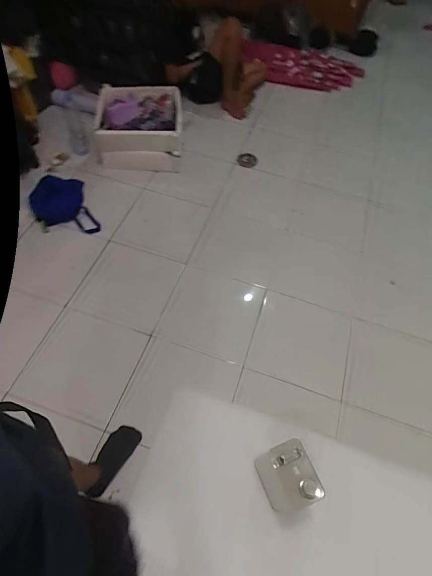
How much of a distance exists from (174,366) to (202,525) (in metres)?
0.59

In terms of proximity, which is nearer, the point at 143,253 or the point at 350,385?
the point at 350,385

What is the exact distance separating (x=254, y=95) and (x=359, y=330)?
4.996ft

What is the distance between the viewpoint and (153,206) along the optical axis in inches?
72.39

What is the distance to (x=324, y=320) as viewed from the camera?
1598 mm

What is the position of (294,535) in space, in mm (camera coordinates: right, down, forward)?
(269, 852, 1225)

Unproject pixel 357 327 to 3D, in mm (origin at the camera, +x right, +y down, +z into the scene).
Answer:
(625, 173, 1576)

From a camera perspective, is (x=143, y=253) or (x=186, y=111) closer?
(x=143, y=253)

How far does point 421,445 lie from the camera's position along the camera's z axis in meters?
1.34

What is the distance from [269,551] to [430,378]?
89.7 centimetres

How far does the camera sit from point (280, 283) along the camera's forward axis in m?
1.69

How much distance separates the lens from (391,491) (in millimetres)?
1238

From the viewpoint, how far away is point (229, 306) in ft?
5.70

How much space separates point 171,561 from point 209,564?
135 millimetres

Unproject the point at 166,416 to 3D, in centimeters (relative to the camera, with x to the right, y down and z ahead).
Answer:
(-19.7, 51.5, 143.2)

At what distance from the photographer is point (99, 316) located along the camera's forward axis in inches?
60.20

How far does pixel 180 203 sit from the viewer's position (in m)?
1.86

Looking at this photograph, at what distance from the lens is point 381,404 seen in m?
1.43

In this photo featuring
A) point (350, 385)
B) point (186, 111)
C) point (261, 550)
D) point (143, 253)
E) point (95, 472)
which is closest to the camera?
point (95, 472)

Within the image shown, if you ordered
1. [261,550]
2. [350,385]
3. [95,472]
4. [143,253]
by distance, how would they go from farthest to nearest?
[143,253] → [350,385] → [261,550] → [95,472]

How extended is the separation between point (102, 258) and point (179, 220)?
1.417 ft

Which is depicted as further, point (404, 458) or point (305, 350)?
point (305, 350)

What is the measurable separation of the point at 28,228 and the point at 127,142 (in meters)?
0.64
